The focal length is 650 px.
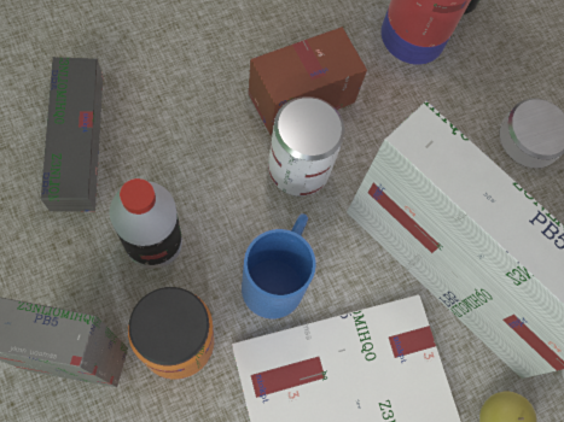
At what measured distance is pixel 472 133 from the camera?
32.17 inches

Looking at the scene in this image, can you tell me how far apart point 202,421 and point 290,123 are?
32.0 centimetres

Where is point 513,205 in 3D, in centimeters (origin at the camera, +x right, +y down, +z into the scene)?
(20.8, -0.5, 56.9)

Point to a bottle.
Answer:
[146,223]

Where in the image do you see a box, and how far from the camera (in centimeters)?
(45, 340), 51.3 centimeters

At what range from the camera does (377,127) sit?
80.8 centimetres

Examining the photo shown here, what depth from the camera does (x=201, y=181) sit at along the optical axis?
76.4 cm

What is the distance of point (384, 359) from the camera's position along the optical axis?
69.7 cm

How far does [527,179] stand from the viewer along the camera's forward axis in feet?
2.630

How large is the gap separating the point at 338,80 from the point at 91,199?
0.985 feet

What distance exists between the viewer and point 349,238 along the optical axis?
75.6cm

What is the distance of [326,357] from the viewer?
694mm

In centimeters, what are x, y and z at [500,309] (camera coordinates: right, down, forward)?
(22.0, 9.9, 63.7)

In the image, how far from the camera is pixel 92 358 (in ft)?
1.778
